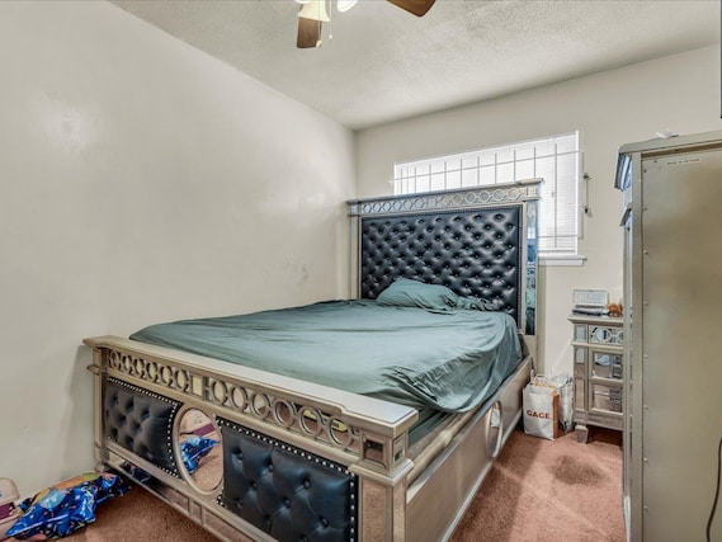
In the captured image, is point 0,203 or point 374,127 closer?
point 0,203

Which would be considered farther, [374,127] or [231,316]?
[374,127]

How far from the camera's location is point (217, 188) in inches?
102

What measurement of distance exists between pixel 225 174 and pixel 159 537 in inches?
83.6

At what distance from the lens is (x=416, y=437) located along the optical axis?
3.84 ft

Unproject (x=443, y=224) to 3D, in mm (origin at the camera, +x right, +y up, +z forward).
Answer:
(728, 414, 3220)

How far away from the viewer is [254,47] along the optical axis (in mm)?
2438

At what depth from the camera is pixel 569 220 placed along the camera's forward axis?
287 cm

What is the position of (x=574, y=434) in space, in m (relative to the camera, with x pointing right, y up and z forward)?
(1.44, -1.10, 2.45)

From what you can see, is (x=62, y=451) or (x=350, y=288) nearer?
(x=62, y=451)

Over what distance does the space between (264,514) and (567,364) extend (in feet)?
8.26

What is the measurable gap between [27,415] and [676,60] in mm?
4362

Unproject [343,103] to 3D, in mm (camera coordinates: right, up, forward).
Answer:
(-159, 1497, 3271)

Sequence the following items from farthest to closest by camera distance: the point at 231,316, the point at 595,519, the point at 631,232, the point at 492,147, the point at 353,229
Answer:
the point at 353,229
the point at 492,147
the point at 231,316
the point at 595,519
the point at 631,232

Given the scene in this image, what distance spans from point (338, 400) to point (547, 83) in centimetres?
304

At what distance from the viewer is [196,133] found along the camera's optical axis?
2453mm

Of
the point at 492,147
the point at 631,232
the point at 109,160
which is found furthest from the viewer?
the point at 492,147

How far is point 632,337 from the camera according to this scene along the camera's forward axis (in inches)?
43.8

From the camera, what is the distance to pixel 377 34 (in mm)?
2292

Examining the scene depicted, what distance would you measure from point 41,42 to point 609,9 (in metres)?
3.00

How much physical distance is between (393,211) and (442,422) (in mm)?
2464

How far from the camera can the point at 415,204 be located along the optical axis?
134 inches

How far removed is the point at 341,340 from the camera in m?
1.73
